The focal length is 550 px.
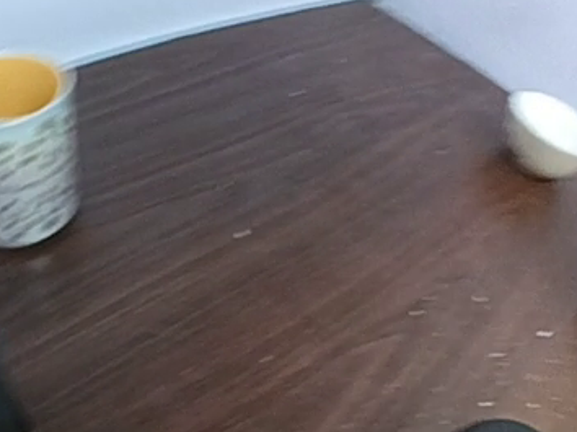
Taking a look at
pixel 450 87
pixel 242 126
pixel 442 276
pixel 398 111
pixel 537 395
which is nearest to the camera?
pixel 537 395

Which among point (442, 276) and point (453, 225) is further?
point (453, 225)

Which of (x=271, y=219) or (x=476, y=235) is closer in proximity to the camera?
(x=271, y=219)

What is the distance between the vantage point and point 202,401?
0.331 meters

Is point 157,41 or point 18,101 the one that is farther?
point 157,41

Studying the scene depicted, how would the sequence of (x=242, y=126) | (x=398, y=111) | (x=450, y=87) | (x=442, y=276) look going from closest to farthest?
1. (x=442, y=276)
2. (x=242, y=126)
3. (x=398, y=111)
4. (x=450, y=87)

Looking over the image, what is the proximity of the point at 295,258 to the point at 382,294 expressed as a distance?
2.91 inches

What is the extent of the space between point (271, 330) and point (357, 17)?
1.892 ft

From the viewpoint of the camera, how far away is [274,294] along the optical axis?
402mm

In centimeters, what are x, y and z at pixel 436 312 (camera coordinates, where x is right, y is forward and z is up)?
(11.8, 42.4, -7.6)

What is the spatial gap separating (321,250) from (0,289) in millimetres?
250

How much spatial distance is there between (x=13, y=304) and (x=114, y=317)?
73mm

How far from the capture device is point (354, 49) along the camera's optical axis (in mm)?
713

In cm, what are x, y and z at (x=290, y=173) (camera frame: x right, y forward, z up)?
(0.2, 50.2, 3.9)

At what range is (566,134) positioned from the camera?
59.2cm

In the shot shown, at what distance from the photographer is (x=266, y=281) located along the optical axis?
16.13 inches

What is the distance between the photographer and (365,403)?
35.4cm

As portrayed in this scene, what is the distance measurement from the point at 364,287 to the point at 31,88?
294 millimetres

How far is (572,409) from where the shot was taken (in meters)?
0.383

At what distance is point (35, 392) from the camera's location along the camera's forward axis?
0.305 m

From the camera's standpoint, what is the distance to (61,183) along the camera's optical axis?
364 mm

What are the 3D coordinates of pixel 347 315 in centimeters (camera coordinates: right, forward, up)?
(4.5, 40.4, -7.4)

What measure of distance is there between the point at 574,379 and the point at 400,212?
8.51 inches
